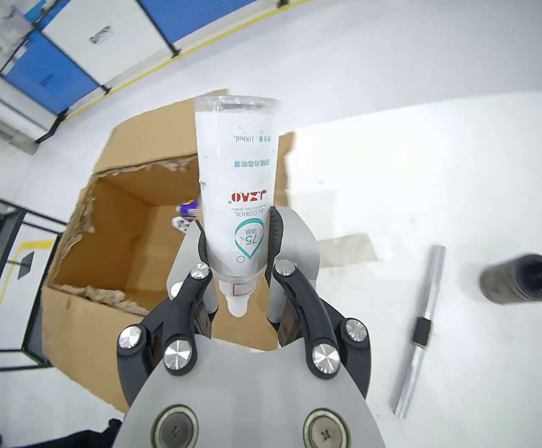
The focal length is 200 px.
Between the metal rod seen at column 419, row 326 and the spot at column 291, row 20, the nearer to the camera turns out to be the metal rod seen at column 419, row 326.
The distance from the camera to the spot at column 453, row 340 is 23.5 centimeters.
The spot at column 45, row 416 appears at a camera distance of 126.7 centimeters.
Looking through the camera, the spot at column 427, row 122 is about 34.9 centimeters away.
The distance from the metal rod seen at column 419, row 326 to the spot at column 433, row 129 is 33.3 centimeters.
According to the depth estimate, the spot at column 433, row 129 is 34.0 centimeters from the camera.
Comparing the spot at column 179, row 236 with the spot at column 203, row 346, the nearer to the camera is the spot at column 203, row 346.
